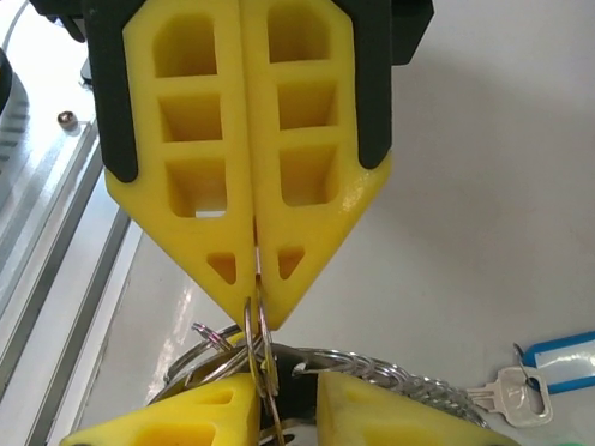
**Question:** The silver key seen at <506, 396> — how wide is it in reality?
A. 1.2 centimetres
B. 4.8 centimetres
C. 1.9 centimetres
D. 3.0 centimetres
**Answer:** D

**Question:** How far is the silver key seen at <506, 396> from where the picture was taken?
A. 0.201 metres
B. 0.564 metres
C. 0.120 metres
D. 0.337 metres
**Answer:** A

